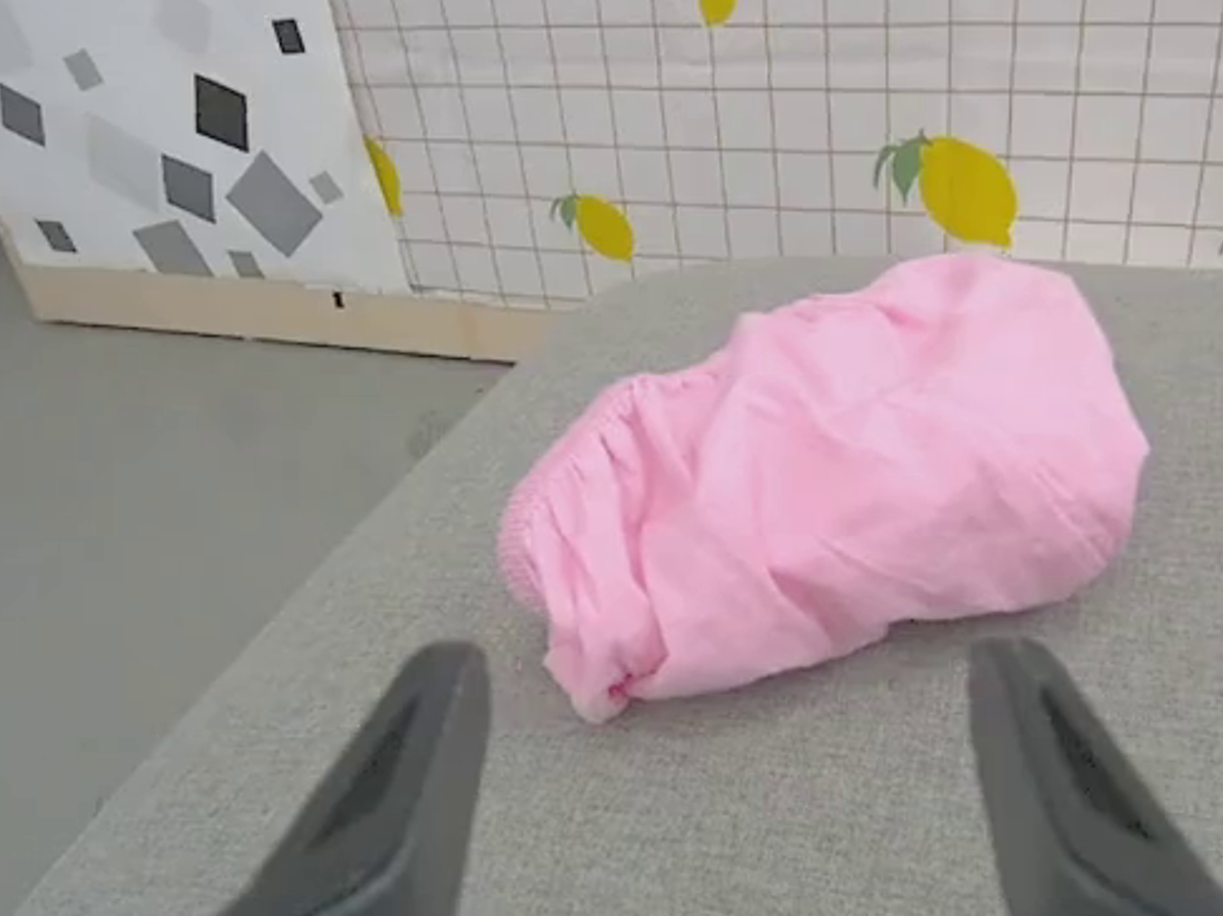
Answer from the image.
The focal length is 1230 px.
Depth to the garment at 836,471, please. Depth: 295 mm.
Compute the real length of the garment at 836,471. It measures roughly 162 mm.
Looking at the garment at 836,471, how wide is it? It measures about 94 mm.
